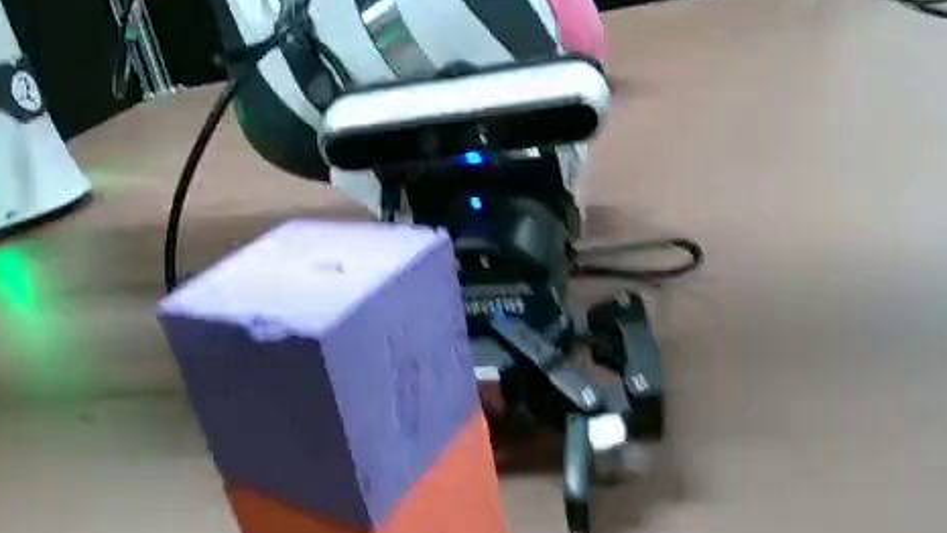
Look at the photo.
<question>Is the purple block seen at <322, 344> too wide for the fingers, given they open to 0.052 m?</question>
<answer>Yes</answer>
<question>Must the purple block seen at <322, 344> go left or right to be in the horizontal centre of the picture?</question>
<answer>Right</answer>
